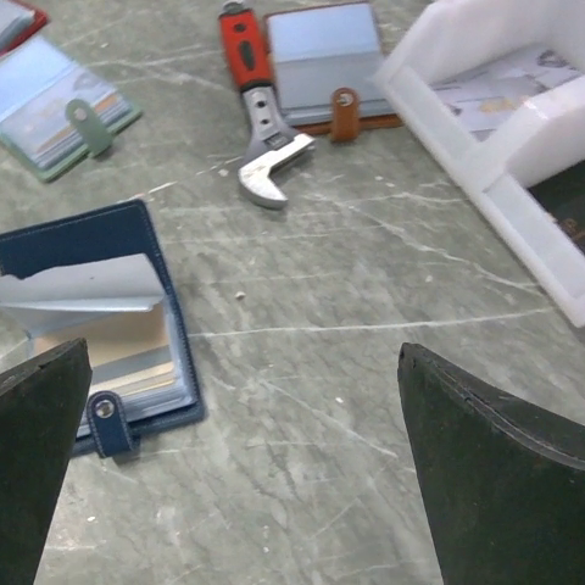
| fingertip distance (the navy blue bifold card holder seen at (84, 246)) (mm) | 219 |
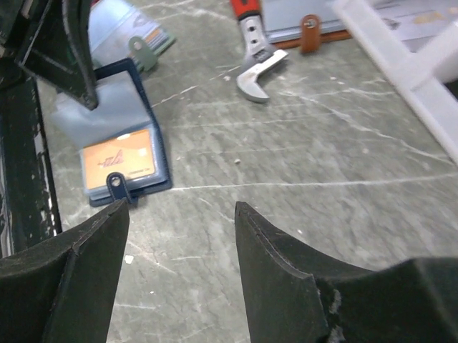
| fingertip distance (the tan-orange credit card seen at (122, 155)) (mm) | 225 |
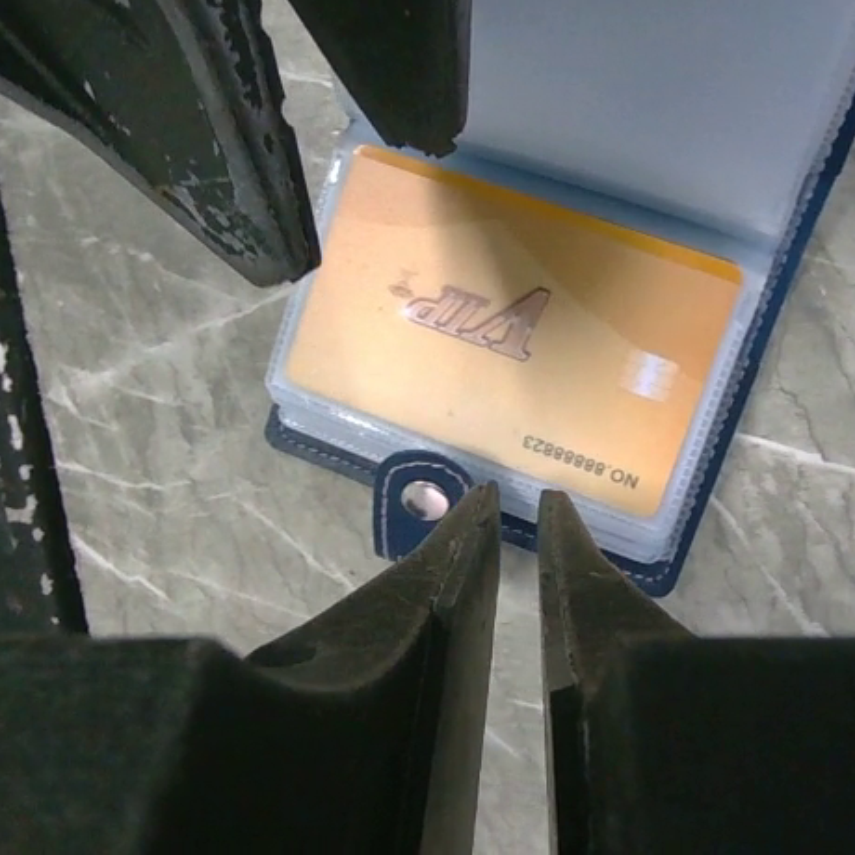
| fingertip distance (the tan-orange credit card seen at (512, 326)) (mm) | 39 |
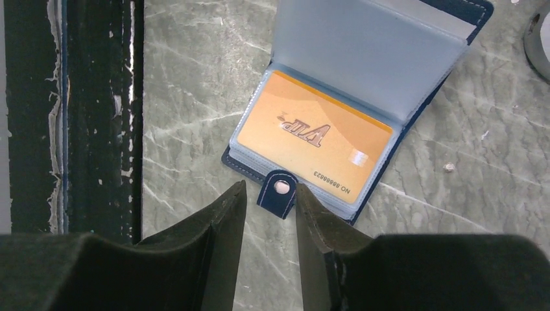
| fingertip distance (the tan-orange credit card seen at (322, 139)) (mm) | 52 |
